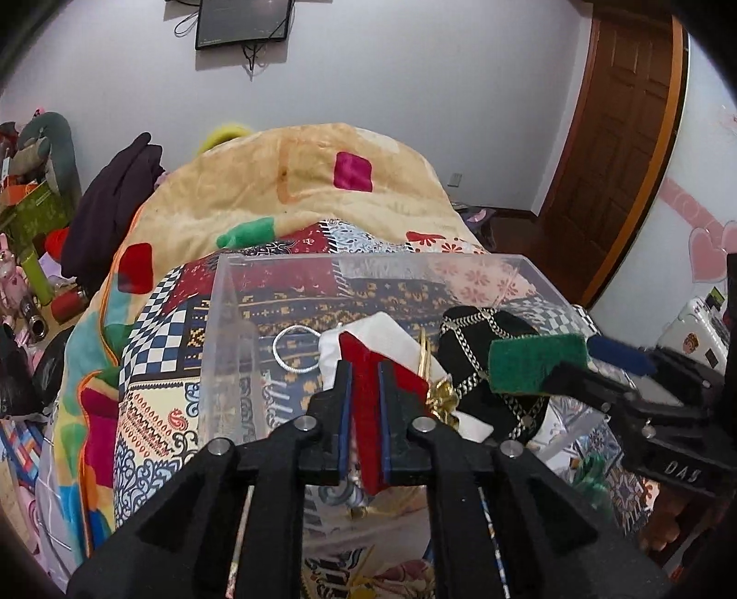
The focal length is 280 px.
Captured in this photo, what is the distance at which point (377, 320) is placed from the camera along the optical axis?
0.183 m

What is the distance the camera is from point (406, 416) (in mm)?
82

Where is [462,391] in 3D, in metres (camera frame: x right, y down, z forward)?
(0.061, 0.061, 0.171)

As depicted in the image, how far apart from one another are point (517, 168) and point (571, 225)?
1.838 feet

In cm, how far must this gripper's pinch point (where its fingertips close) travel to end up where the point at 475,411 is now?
8.4

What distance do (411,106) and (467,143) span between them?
0.442 metres

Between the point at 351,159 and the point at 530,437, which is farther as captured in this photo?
the point at 351,159

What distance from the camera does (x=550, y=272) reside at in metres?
1.492

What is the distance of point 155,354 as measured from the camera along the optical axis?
0.175 metres

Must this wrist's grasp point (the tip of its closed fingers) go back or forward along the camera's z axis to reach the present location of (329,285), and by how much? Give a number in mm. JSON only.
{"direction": "forward", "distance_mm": 67}

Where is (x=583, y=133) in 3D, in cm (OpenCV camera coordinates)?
(148.8, -113.7, 128.1)

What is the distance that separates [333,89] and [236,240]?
1094mm

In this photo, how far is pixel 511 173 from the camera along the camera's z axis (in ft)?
5.442

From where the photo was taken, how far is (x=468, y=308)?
24.0 centimetres

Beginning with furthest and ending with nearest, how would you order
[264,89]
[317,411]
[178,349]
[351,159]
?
[264,89], [351,159], [178,349], [317,411]

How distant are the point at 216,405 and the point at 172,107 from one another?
140.8 centimetres

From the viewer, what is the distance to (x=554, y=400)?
7.86 inches

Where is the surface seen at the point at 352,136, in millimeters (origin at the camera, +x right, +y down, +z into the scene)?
(-37, -360, 560)

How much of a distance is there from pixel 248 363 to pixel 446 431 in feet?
0.500

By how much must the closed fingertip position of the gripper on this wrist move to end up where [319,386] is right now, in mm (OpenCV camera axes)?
(-34, 26, 56)

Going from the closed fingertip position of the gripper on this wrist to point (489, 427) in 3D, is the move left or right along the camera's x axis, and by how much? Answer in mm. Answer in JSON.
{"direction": "right", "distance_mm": 76}

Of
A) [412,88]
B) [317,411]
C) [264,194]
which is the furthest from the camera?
[412,88]

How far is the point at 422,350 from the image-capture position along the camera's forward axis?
0.169 m

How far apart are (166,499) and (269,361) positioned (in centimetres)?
15.4

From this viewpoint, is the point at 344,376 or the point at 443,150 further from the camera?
the point at 443,150

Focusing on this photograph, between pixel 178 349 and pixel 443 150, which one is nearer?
pixel 178 349

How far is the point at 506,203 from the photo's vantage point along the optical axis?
72.77 inches
